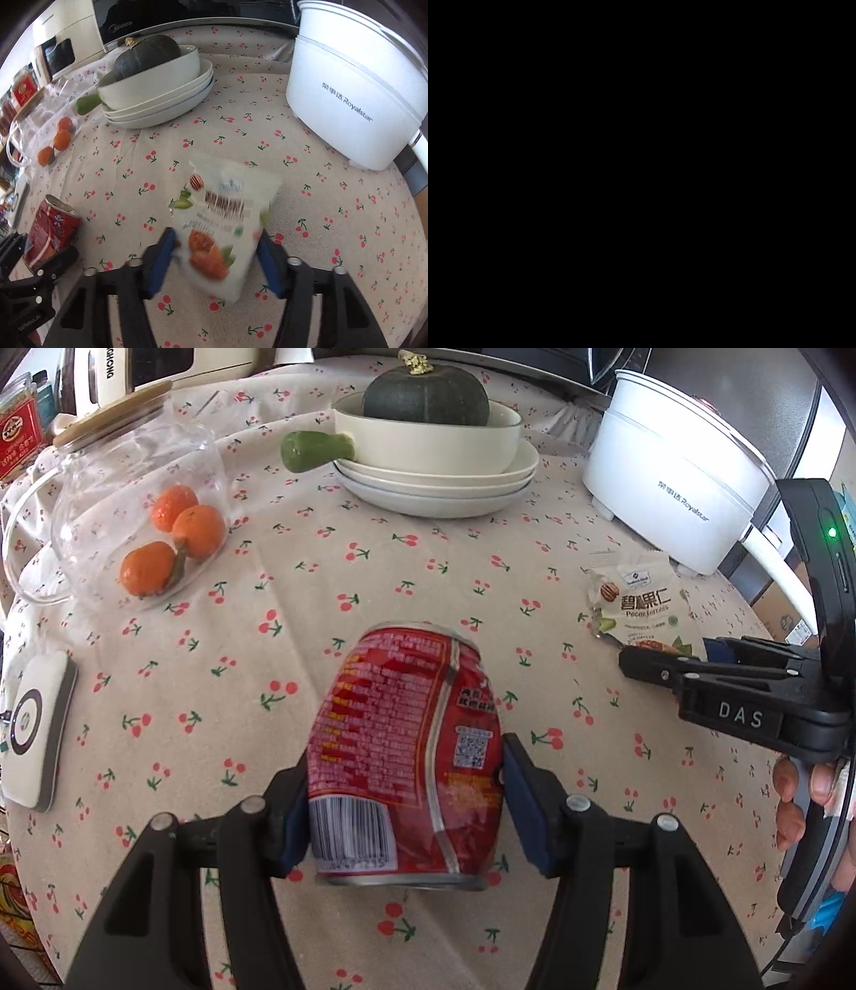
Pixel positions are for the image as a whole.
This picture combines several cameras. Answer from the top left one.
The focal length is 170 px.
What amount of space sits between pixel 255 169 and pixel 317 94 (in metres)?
0.117

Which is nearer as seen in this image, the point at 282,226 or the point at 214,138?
the point at 282,226

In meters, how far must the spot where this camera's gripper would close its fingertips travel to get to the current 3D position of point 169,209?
0.046

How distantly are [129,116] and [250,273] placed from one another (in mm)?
199

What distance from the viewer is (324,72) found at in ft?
0.365

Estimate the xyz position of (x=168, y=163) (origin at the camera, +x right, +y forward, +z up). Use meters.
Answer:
(-0.048, 0.164, 0.025)

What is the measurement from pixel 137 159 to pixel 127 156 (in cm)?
1.8

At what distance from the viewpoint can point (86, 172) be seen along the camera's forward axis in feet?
0.545

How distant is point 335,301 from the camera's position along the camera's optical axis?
45mm

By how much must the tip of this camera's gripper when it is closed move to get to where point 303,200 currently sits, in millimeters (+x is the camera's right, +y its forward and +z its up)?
(81, 8, 25)

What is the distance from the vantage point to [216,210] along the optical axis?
0.382 feet

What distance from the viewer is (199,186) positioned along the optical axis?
0.130 meters

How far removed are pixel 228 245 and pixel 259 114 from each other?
178 millimetres

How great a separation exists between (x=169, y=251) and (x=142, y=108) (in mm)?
148

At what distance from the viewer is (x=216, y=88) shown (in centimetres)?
23.7

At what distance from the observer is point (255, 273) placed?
108 mm

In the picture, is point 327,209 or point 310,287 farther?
point 327,209

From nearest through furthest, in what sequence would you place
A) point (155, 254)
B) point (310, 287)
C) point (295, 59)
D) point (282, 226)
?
point (310, 287) < point (155, 254) < point (282, 226) < point (295, 59)

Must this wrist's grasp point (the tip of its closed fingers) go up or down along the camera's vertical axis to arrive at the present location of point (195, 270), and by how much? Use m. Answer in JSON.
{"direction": "down", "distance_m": 0.020}

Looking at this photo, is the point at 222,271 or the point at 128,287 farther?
the point at 222,271

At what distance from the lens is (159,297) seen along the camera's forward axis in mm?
105

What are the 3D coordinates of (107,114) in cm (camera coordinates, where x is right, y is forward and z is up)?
(-14.0, 16.6, 9.7)

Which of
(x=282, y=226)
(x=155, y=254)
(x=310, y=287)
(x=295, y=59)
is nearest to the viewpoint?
(x=310, y=287)

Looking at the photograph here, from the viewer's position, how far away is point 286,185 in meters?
0.146

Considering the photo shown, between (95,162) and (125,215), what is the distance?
9.9 cm

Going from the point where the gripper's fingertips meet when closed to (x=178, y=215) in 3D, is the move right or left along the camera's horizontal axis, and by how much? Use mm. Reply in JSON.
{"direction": "left", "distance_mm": 30}

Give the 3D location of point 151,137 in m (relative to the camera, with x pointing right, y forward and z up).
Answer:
(-0.079, 0.188, 0.063)
